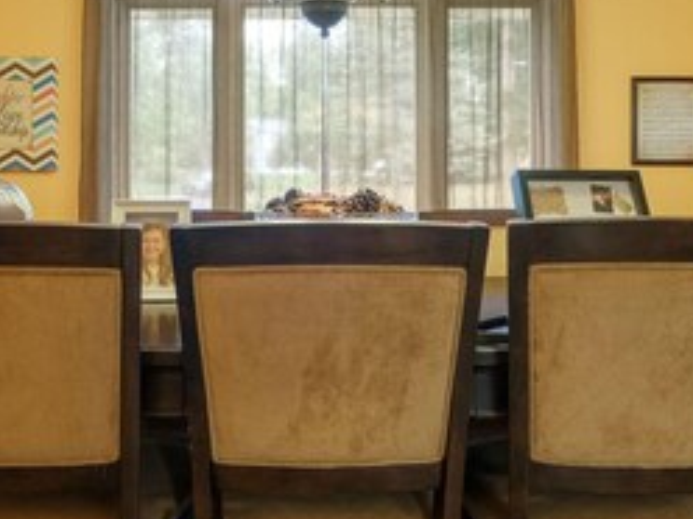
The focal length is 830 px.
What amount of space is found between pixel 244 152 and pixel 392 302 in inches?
105

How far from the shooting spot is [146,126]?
3.72 meters

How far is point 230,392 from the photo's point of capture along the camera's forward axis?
1193 mm

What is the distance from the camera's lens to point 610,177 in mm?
3123

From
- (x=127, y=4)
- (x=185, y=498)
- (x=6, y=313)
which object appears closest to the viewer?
(x=6, y=313)

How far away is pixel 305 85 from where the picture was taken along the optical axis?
12.2 ft

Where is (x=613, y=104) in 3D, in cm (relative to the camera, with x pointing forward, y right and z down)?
(385, 119, -70)

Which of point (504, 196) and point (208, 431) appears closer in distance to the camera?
point (208, 431)

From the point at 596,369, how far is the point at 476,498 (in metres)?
0.44

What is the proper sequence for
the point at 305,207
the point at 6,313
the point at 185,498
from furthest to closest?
the point at 305,207
the point at 185,498
the point at 6,313

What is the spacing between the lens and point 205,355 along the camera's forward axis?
3.85 feet

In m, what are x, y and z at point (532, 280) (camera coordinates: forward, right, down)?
(1.18, 0.25, 0.03)

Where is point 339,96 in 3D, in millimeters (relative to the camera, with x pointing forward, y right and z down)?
(3739, -42, -733)

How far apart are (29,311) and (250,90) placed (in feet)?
8.93

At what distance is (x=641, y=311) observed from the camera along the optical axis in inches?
47.0

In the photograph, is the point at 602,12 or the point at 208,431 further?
the point at 602,12

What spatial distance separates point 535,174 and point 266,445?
210 centimetres

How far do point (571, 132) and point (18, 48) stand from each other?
8.26 feet

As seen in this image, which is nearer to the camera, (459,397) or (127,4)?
(459,397)

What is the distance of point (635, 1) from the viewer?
12.6ft

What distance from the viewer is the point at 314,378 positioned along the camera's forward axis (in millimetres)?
1185

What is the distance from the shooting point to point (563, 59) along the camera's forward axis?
375cm

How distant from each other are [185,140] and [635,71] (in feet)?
6.75
